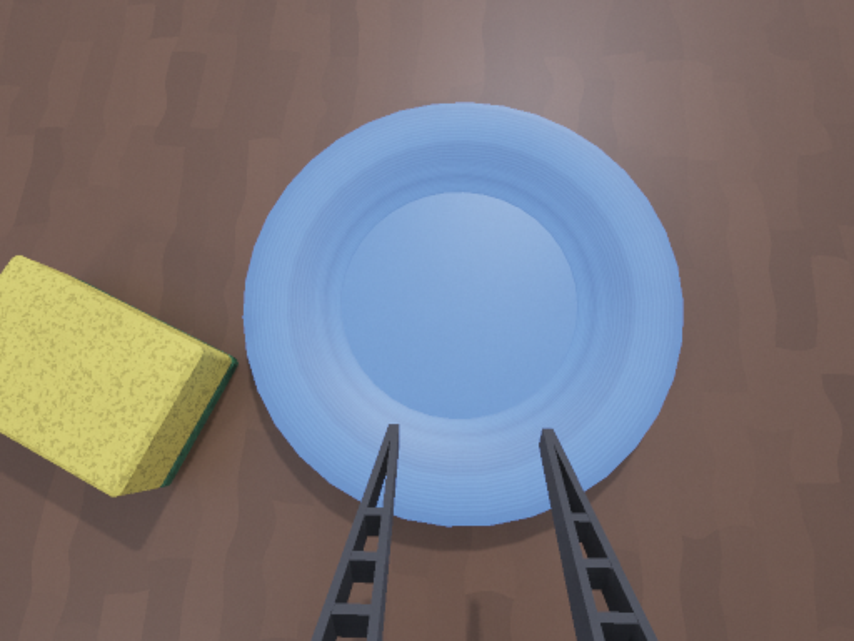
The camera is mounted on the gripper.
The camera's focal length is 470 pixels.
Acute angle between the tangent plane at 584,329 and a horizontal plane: 23 deg
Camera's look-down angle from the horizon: 76 deg
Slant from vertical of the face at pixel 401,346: 90 deg
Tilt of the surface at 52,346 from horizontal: 0 deg
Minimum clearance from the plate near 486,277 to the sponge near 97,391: 1.0 centimetres
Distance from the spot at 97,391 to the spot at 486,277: 16.1 centimetres
